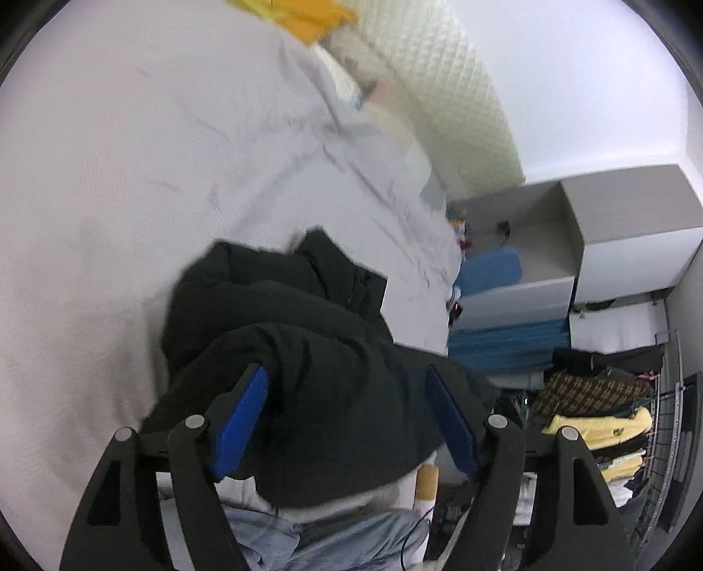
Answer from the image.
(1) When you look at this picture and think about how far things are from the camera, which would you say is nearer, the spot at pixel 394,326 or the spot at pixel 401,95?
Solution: spot at pixel 394,326
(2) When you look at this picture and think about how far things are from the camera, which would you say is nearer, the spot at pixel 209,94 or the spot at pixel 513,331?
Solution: spot at pixel 209,94
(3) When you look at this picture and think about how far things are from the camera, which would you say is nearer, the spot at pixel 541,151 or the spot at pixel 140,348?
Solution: spot at pixel 140,348
